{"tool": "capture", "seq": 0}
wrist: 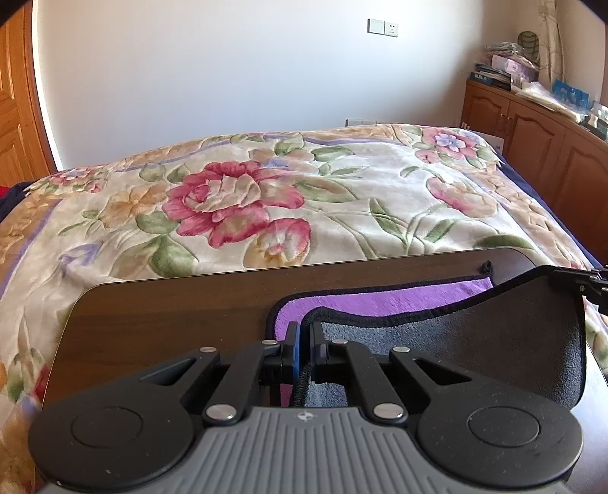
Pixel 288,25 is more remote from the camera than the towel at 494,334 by 31.7 inches.
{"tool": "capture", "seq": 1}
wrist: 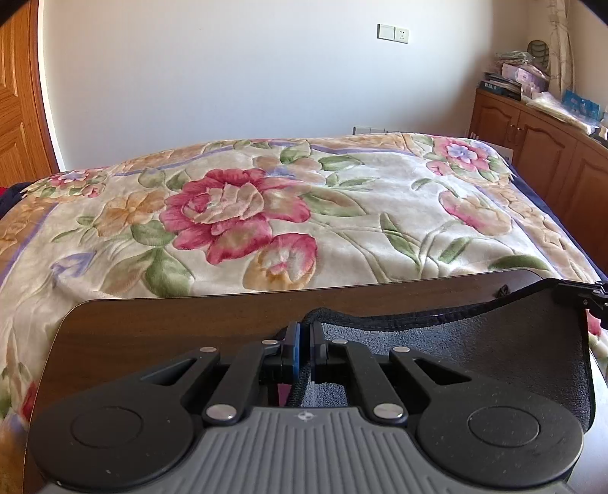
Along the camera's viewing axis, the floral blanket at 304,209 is 18.0 inches out.
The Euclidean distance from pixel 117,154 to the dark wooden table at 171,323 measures 57.5 inches.
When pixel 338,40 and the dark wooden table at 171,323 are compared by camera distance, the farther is pixel 338,40.
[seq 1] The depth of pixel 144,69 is 38.0 inches.
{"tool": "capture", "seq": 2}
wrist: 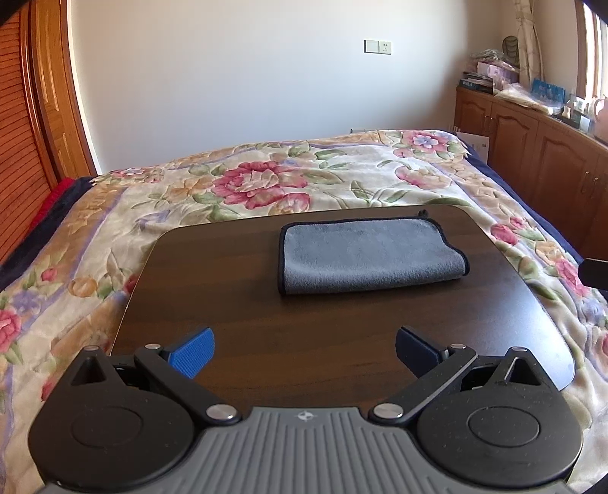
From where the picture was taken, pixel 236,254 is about 18.7 inches away.
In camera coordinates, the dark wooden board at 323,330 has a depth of 13.7 inches.
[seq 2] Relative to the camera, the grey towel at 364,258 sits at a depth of 17.1 inches.
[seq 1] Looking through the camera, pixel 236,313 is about 10.8 inches away.
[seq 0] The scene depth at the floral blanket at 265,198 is 18.8 inches.
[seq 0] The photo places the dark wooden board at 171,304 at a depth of 11.2 inches.
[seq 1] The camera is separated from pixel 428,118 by 52.5 inches.
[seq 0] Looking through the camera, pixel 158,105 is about 44.3 inches away.
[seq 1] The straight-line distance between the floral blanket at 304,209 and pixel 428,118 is 52.3 inches.
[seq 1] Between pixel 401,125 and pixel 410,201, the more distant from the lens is pixel 401,125.
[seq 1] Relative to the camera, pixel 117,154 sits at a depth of 47.5 inches.
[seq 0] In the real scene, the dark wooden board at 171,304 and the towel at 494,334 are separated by 12.4 inches, point to point.
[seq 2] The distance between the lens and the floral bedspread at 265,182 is 28.8 inches.
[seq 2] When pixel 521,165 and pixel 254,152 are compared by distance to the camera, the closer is pixel 254,152.
